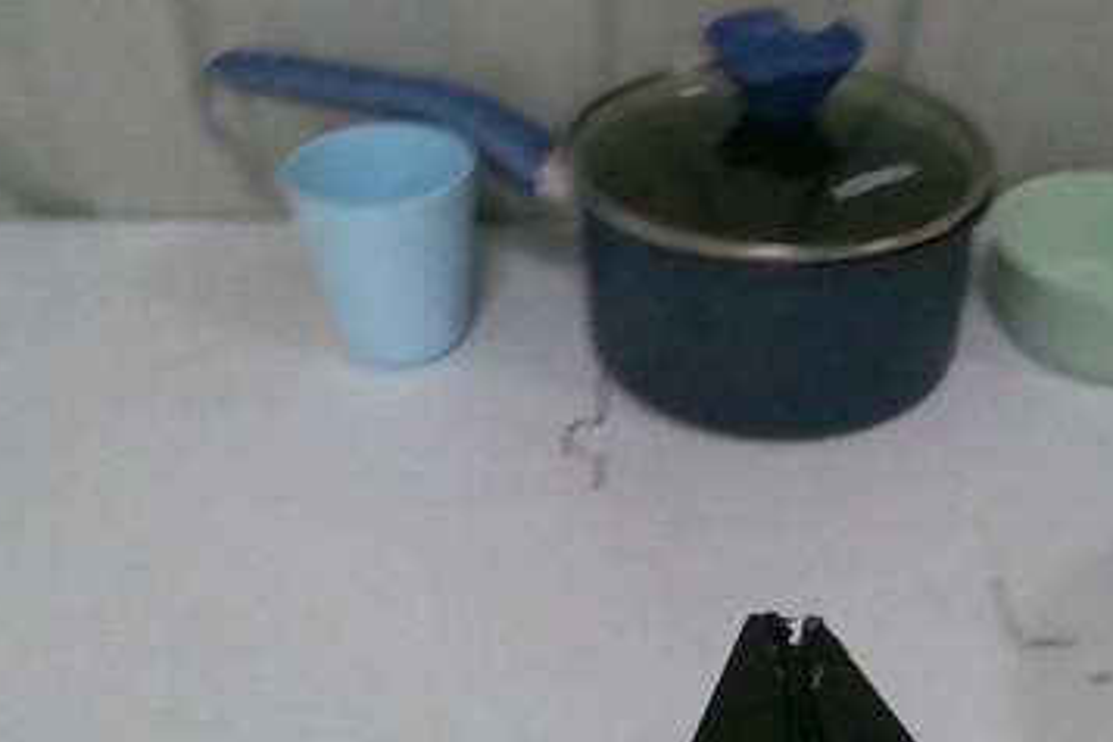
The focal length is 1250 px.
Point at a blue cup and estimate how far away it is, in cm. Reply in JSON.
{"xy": [381, 297], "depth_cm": 50.6}
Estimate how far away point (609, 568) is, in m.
0.44
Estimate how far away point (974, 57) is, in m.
0.55
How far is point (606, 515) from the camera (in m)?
0.46
